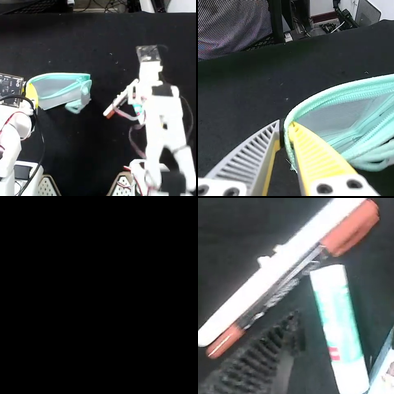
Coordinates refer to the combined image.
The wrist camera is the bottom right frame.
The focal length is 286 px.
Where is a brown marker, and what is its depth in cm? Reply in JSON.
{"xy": [346, 235], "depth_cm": 18.3}
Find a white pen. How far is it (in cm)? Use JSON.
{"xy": [286, 263], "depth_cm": 18.3}
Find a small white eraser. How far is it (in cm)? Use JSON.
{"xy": [381, 381], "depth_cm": 17.9}
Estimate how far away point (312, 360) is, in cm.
19.4
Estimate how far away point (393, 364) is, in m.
0.18
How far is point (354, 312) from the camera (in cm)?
19.1
